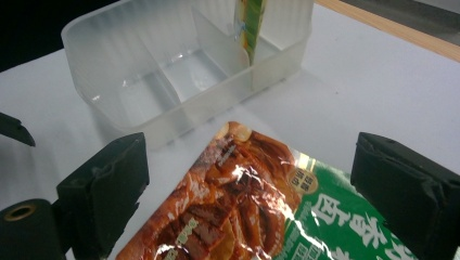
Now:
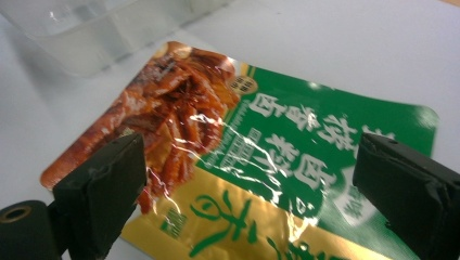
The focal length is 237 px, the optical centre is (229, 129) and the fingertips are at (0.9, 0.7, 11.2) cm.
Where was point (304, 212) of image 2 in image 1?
out of view
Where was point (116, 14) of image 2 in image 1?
[188, 105]
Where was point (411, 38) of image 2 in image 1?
out of view
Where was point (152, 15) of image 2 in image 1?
[217, 99]
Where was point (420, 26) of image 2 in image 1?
out of view
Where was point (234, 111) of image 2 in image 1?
[296, 213]
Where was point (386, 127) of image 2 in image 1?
out of view
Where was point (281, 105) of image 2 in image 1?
[344, 212]
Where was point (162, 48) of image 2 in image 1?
[223, 128]
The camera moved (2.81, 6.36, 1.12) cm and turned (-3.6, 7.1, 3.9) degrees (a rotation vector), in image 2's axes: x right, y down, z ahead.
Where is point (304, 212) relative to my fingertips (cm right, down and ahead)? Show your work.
Match in image 1: out of view, so can't triangulate
Estimated depth ≈ 14.1 cm
Right of the camera = (x − centre x) × depth / focal length = (304 − 229) × 14.1 / 237 = 4.5 cm
Down from the camera = (y − centre y) × depth / focal length = (212 − 129) × 14.1 / 237 = 4.9 cm
Offset = (right, down, depth) − fingertips = (4.5, 4.9, 14.1) − (0.9, 0.7, 11.2) = (3.6, 4.2, 2.9) cm
Between the fingers? no
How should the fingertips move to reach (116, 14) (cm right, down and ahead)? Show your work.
Match in image 1: (188, 105)
Lens distortion: small
With the camera's turn undone = (188, 105) rotated by (3.6, -7.1, -3.9) degrees = (154, 93)
Shift in y = 93 − 14 = 79 px
Pixels from centre = 93 − 129 = -36 px
Depth = (focal length × move down − pixels from centre × move ahead) / shift = (237 × 6.36 − (-36) × 1.12) / 79 = (1507.32 − (-40.32)) / 79 = 1547.64 / 79 = 19.6 cm
Right of the camera = (x − centre x) × depth / focal length = (116 − 229) × 19.6 / 237 = -9.3 cm
Down from the camera = (y − centre y) × depth / focal length = (14 − 129) × 19.6 / 237 = -9.5 cm
Offset = (right, down, depth) − fingertips = (-9.3, -9.5, 19.6) − (0.9, 0.7, 11.2) = (-10.2, -10.2, 8.4) cm
Between the fingers? no
